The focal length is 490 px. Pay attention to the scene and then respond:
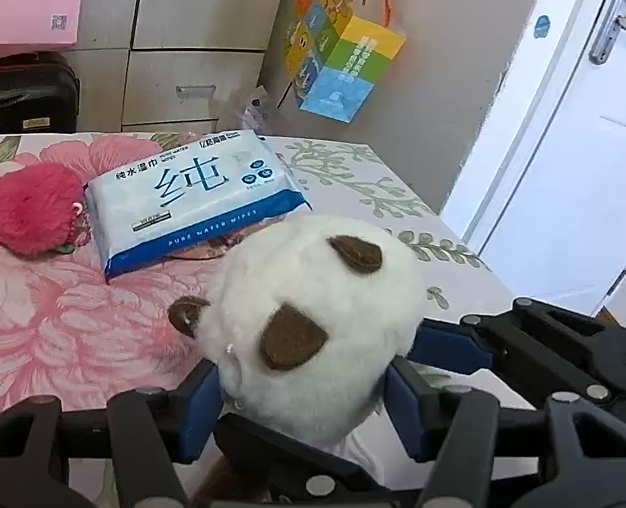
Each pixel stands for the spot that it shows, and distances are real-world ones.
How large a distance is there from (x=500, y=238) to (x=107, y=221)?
777 mm

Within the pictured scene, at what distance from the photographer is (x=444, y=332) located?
0.598 feet

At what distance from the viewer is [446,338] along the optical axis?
18.2 centimetres

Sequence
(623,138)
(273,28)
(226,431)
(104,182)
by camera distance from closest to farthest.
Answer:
(226,431) → (104,182) → (623,138) → (273,28)

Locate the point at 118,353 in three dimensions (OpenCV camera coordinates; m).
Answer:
(-0.089, 0.046, 0.211)

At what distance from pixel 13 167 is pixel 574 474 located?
0.34m

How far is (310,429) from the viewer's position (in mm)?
142

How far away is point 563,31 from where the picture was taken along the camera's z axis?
1.977 feet

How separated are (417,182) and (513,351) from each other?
26.01 inches

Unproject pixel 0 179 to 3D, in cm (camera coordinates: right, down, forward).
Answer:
(-17.0, -4.1, 22.8)

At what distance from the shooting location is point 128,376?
203 mm

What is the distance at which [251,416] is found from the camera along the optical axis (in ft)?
0.46

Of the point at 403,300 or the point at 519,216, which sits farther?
the point at 519,216

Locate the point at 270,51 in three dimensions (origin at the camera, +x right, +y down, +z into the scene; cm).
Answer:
(-10.3, -49.9, 113.9)

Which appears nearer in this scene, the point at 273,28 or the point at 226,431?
the point at 226,431

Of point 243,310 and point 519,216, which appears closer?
point 243,310

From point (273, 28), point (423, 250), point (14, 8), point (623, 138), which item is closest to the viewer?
point (423, 250)

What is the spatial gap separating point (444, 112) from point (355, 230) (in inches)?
24.94

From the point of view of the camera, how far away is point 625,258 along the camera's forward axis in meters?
1.25

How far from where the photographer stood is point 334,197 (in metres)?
0.38

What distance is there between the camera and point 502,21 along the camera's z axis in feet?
2.00

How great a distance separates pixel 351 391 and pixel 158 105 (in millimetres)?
1079

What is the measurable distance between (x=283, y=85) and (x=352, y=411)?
3.495ft
